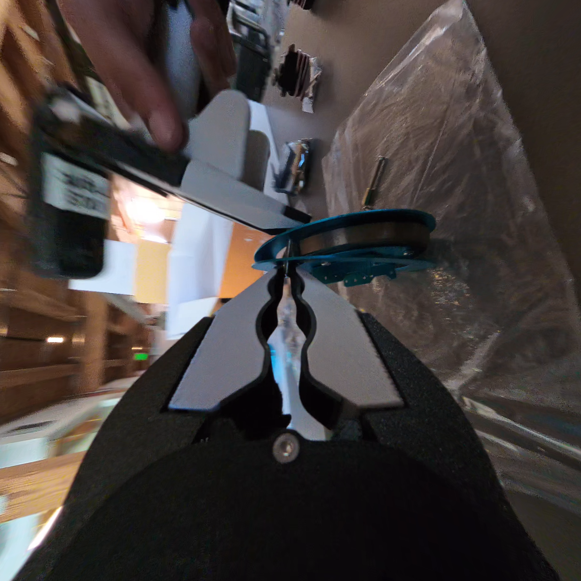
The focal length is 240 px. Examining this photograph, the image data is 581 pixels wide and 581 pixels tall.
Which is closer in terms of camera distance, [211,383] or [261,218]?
[211,383]

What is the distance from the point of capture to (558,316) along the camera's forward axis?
0.114 m

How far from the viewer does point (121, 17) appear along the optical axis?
12.0 centimetres

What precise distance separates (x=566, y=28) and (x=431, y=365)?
7.25 inches

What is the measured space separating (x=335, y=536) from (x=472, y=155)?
0.192m

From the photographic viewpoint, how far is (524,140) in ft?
0.410

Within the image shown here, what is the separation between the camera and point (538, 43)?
12.0cm

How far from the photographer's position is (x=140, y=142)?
11.6 cm

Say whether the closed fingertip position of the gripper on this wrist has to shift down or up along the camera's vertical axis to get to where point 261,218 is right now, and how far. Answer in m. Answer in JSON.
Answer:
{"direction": "up", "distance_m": 0.023}

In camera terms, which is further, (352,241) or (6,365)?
(6,365)

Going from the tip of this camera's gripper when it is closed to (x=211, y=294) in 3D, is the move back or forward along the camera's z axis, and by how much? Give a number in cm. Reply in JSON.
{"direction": "forward", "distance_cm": 48.9}

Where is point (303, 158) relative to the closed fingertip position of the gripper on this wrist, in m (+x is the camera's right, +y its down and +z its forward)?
(0.018, -0.162, 0.173)

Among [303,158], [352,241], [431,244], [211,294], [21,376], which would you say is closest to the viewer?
[352,241]

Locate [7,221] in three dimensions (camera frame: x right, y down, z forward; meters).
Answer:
(-4.295, -1.043, 3.694)

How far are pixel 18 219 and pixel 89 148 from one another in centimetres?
550.7

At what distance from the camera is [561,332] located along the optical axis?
0.113 meters

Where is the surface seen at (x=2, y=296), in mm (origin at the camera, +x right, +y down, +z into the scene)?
(-3945, 77, 3339)

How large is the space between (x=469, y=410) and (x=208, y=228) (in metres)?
0.747

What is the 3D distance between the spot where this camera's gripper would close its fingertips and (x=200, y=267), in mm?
707

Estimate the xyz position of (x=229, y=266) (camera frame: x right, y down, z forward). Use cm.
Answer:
(-11.9, -4.8, 47.9)

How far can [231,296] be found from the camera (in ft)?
1.925

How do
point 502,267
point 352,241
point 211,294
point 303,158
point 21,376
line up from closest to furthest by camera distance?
point 352,241
point 502,267
point 303,158
point 211,294
point 21,376

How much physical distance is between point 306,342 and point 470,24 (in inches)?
8.57

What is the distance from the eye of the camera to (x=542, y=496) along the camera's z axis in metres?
0.119

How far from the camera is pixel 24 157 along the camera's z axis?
3902 mm

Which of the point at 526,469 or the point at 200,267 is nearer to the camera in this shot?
the point at 526,469

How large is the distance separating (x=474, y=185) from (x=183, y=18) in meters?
0.197
